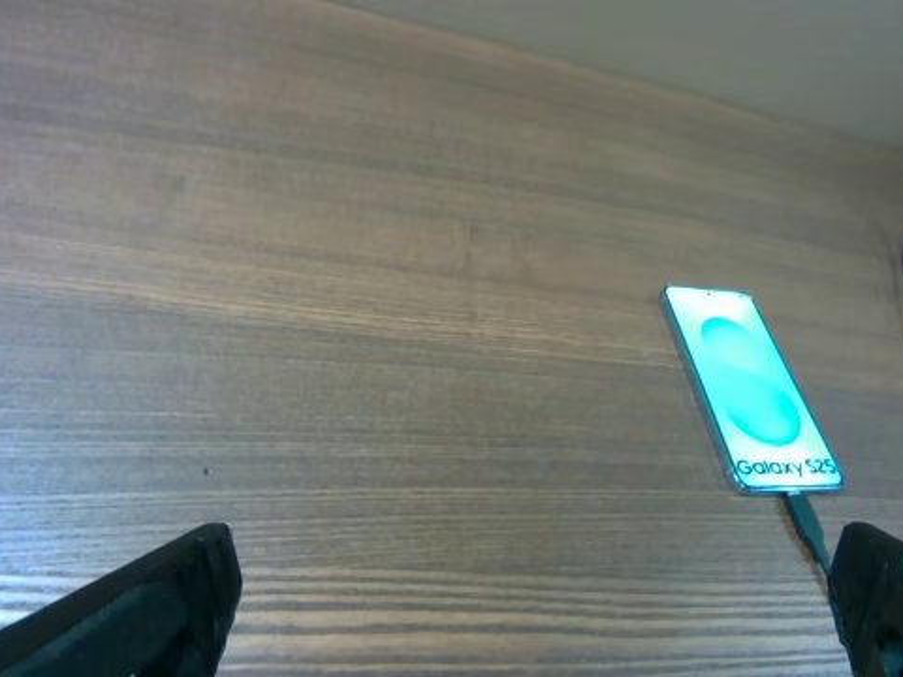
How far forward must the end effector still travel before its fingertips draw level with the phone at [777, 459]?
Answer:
19.4 centimetres more.
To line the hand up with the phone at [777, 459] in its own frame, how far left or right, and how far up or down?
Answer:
Shift 12.8 centimetres right and 12.9 centimetres down.
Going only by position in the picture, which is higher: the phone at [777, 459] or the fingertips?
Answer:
In the picture, the phone at [777, 459] appears higher than the fingertips.
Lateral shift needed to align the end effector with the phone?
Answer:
Estimate: 12.8 centimetres right.
